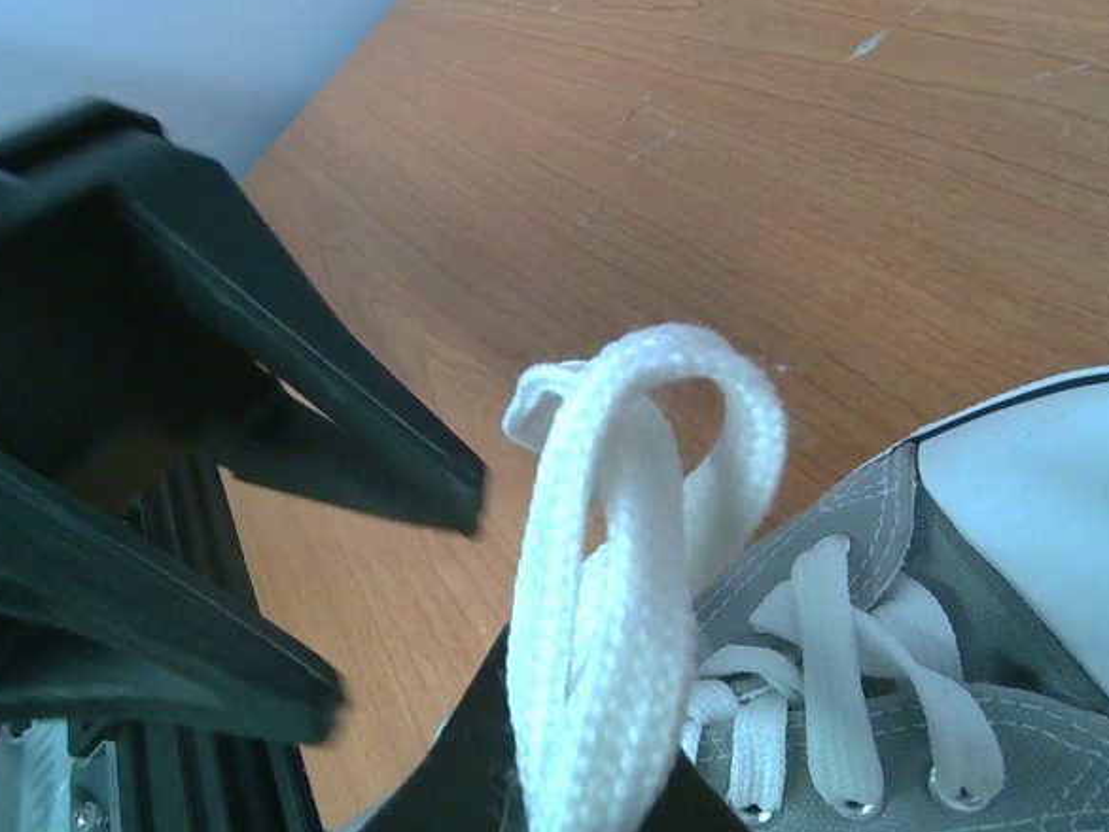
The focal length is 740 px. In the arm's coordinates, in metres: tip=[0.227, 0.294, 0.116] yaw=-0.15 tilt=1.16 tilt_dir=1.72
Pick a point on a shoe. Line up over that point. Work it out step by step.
Shoe: at (922, 662)
Spot straight below the gripper: (708, 721)
Offset right in the image: about 0.034 m
Offset up in the image: about 0.006 m
Image right, in the arm's axes = (cos(yaw), sin(yaw)) = (cos(-0.15), sin(-0.15)) = (0.989, -0.149)
Image up, in the arm's axes = (-sin(yaw), cos(yaw)) = (0.149, 0.989)
Move = offset right * image right + offset up * image up = 0.034 * (0.989, -0.149) + 0.006 * (0.149, 0.989) = (0.035, 0.001) m
Target = tip + move = (0.227, 0.294) + (0.035, 0.001) = (0.262, 0.295) m
Distance to move = sqrt(0.035^2 + 0.001^2) = 0.035 m
Lined up before moving (within 0.02 m)? 0.035 >= 0.02, so no
